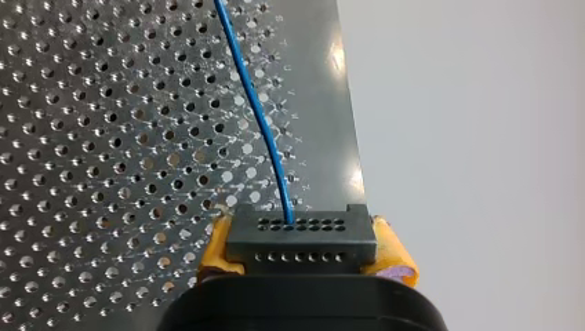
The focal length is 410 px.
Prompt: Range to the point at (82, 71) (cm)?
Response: 32.0 centimetres

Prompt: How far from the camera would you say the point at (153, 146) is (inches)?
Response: 12.9 inches

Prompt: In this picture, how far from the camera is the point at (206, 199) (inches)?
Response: 13.2 inches

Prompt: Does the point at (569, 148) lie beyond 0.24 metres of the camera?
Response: yep

